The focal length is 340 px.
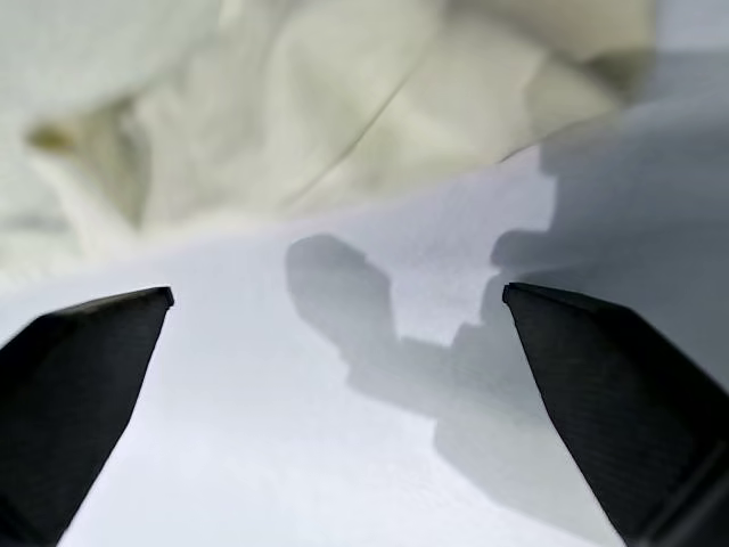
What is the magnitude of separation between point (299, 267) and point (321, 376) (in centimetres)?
4.5

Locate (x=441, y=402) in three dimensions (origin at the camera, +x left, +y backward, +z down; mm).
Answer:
(-26, -114, 38)

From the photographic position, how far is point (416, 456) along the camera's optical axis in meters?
0.118

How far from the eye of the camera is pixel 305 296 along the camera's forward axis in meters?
0.139

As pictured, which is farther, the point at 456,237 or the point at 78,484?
the point at 456,237

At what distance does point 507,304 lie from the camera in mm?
101

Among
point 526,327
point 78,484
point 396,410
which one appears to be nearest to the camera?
point 78,484

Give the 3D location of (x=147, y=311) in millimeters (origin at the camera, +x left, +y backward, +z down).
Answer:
(57, -91, 6)

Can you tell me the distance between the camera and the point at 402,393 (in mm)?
121

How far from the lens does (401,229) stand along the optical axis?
12.0 centimetres

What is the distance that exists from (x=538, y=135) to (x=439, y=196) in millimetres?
32

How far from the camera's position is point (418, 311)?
0.118 meters

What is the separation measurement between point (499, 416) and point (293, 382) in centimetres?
7.9

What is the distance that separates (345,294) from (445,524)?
8.4 cm

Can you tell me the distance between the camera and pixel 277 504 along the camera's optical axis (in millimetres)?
144

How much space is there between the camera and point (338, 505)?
0.430 ft

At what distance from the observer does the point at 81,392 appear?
0.065m

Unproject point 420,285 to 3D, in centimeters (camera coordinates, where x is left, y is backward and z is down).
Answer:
(-2.0, -11.8, -0.1)

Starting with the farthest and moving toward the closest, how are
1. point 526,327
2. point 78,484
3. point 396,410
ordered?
point 396,410
point 526,327
point 78,484

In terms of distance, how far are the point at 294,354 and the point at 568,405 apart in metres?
0.098

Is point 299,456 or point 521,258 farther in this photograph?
point 299,456

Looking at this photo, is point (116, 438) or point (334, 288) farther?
point (334, 288)

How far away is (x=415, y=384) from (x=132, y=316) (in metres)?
0.086
